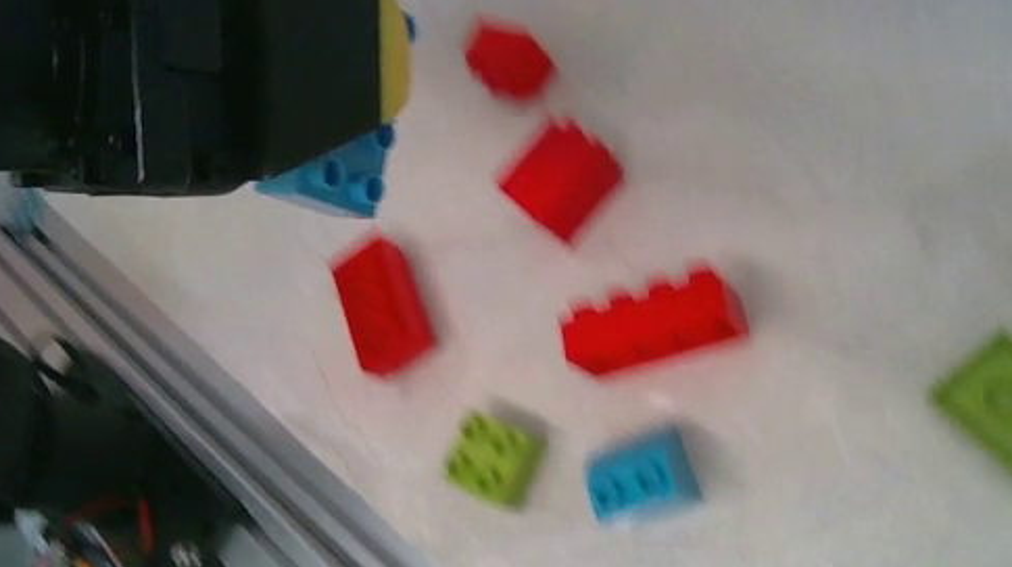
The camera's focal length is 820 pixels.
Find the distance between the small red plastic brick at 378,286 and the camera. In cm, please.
38.6 cm
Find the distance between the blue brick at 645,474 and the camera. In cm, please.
28.5 cm
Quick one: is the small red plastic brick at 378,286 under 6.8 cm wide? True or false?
true
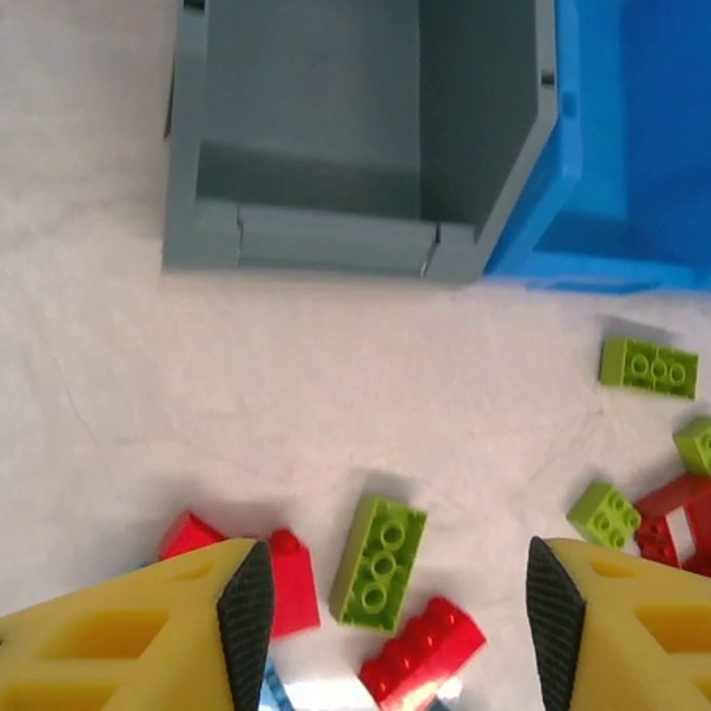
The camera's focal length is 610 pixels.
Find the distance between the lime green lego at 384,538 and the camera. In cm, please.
32.0 cm
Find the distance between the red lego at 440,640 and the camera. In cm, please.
31.3 cm
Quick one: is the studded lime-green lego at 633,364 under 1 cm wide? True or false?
false
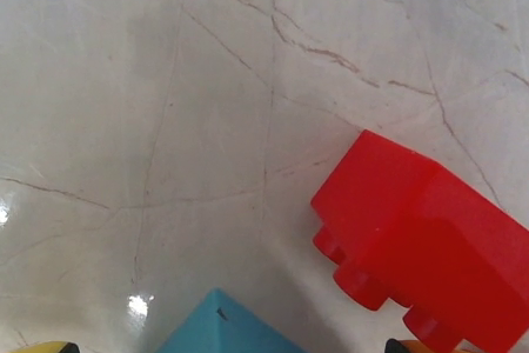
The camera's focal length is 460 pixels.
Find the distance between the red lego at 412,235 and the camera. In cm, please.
6.7 cm
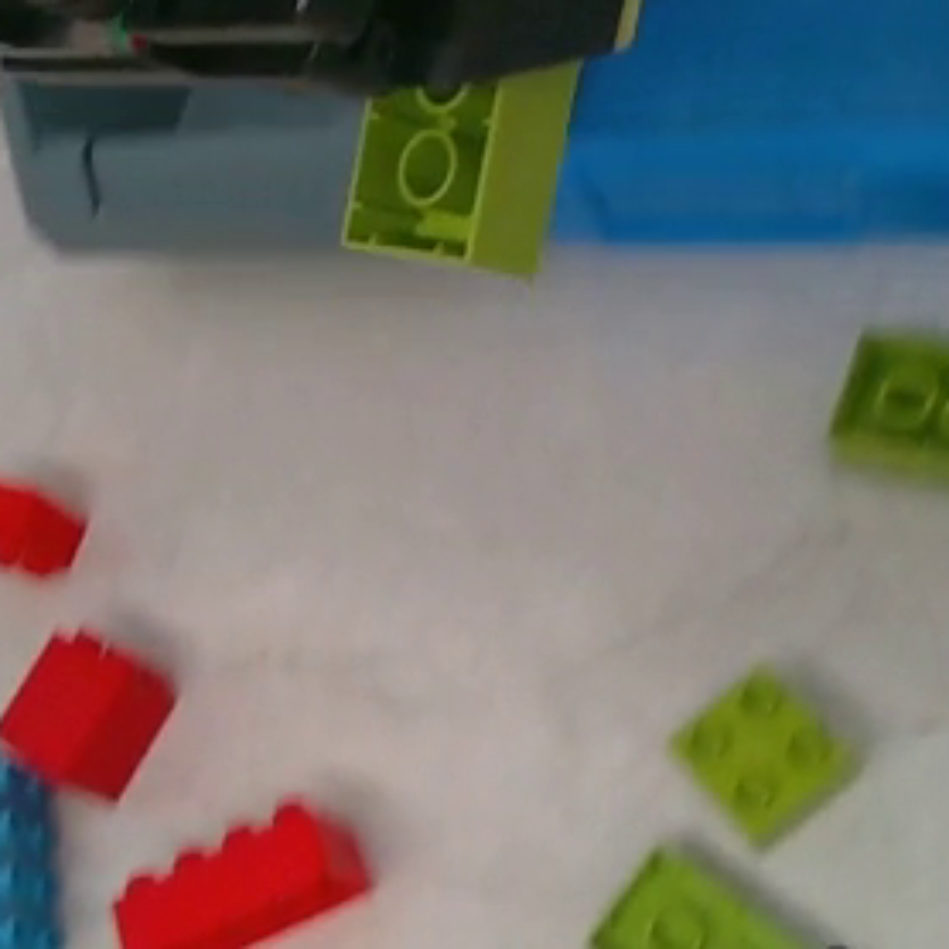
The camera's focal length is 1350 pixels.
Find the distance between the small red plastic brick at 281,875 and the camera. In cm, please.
34.6 cm
